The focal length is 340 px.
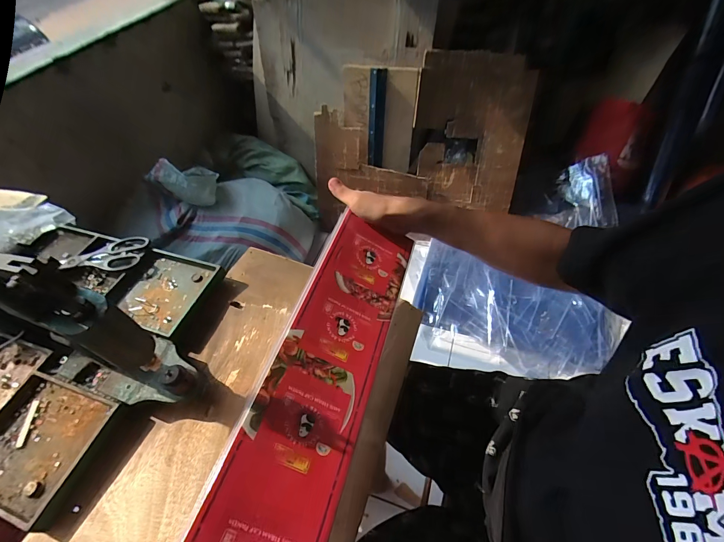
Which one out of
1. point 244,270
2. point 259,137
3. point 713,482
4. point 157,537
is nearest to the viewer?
point 713,482

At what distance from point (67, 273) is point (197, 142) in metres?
1.281

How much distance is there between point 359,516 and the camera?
0.366 metres

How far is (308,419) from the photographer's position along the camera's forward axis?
0.326m

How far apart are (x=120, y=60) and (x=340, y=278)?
1.453 meters

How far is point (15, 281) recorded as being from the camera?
0.235m

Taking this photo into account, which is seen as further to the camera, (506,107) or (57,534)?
(506,107)

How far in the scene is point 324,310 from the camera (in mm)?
390

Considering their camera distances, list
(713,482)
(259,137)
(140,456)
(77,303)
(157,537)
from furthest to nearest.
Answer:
(259,137)
(140,456)
(157,537)
(77,303)
(713,482)

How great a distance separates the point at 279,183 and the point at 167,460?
139.4 cm

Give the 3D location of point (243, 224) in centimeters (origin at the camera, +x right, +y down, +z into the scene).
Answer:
(-43.9, -17.2, 125.9)

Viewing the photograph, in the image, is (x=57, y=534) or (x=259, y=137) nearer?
(x=57, y=534)

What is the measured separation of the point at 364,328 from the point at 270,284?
0.227 m

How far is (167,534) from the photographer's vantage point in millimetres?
360

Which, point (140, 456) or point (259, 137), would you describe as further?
point (259, 137)

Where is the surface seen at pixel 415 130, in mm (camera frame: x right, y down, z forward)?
(212, -560, 1355)

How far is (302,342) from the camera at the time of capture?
1.183 ft

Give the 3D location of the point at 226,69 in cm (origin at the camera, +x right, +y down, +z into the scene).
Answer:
(-61.4, -91.8, 155.1)

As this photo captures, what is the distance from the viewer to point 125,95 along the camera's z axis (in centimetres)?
138.6

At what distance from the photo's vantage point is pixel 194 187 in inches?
46.65

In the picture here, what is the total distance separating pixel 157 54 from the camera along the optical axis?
1.358m

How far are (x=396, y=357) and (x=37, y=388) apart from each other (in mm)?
480

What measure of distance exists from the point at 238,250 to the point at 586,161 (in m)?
1.512
